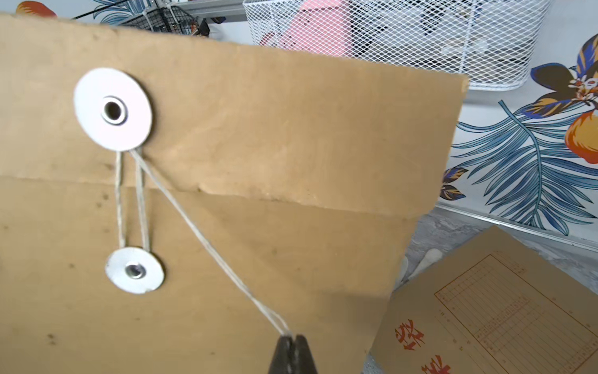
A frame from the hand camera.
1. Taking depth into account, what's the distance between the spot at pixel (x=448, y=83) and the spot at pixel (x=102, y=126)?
12.2 cm
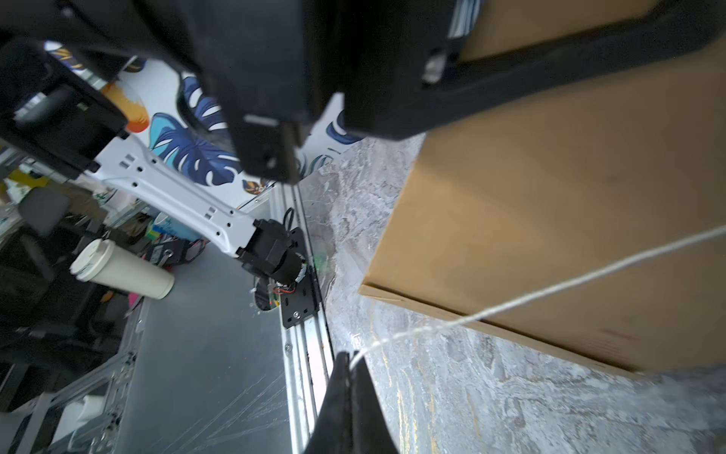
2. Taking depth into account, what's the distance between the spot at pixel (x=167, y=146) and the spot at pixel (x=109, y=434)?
58.5 cm
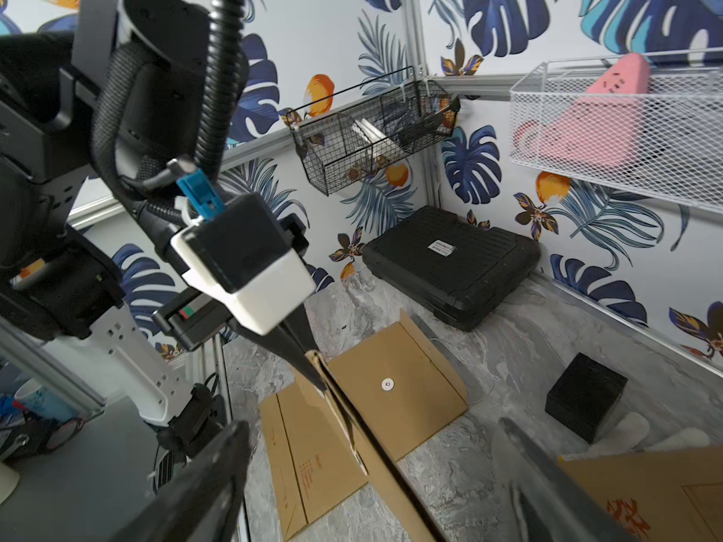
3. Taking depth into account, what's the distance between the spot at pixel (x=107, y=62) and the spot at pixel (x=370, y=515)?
54.2 cm
